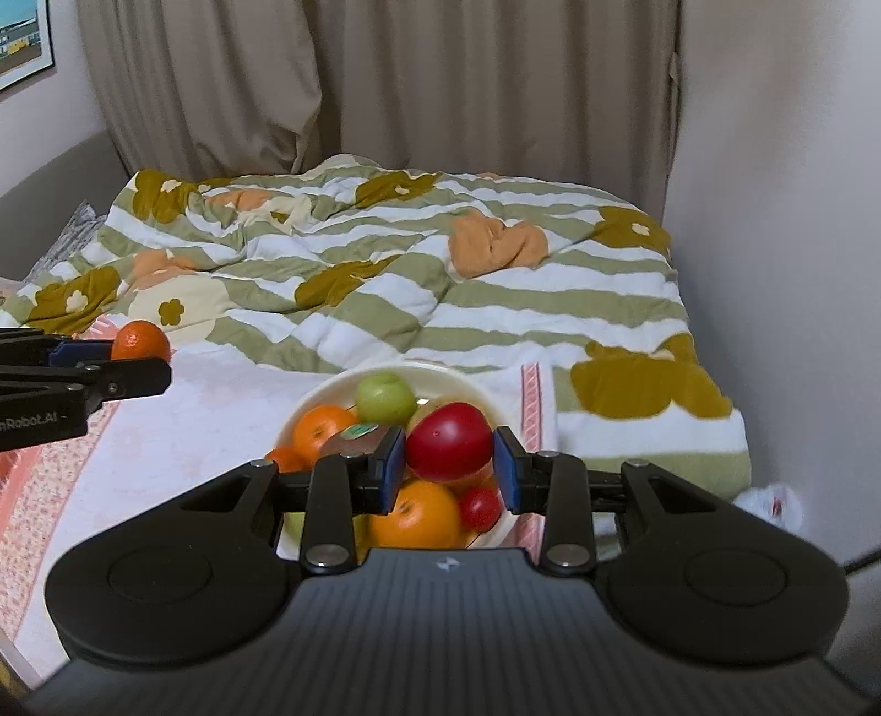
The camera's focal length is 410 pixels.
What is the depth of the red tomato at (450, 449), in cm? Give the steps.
Actual size ~ 2.5 cm
Opposite edges: (432, 413), (464, 476)
Size in pixels = sqrt((464 - 432)**2 + (476 - 413)**2) = 71 px
Distance = focal length * actual size / size in pixels = 410 * 2.5 / 71 = 14.4 cm
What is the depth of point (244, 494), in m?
0.07
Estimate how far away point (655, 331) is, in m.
0.65
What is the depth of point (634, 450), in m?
0.43
